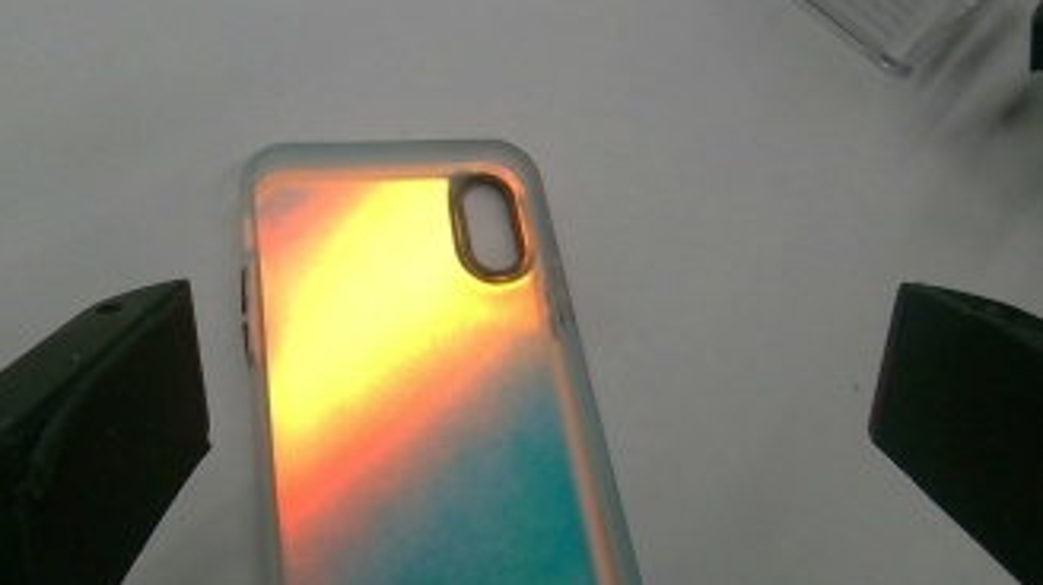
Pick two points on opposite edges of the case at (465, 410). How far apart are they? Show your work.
Real size ≈ 7.8 cm
Edge pixels: (256, 422), (592, 403)
Size in pixels = √((592 − 256)² + (422 − 403)²) = 337 px
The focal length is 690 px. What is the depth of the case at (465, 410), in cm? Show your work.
Distance from the camera = focal length × real size / size in pixels = 690 × 7.8 / 337 = 16.0 cm
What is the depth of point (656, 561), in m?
0.15
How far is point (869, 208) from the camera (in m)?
0.22
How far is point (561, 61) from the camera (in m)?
0.21
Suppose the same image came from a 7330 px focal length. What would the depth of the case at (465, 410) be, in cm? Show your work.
Distance from the camera = focal length × real size / size in pixels = 7330 × 7.8 / 337 = 169.7 cm
